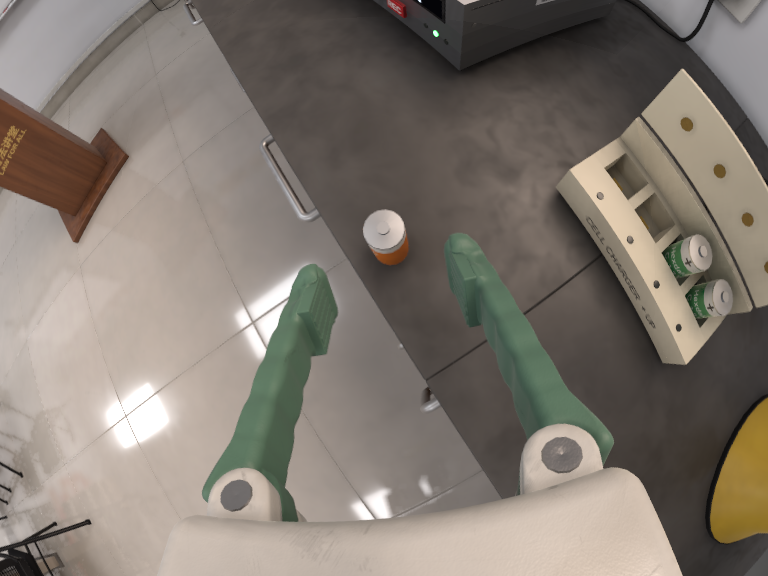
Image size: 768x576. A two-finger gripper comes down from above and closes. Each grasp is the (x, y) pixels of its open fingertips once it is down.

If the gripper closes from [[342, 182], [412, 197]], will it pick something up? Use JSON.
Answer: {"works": false, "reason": "misses"}

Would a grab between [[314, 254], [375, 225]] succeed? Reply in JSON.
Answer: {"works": false, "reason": "finger_hits_object"}

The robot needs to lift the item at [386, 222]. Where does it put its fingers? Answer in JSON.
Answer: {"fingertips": [[356, 254], [420, 228]]}

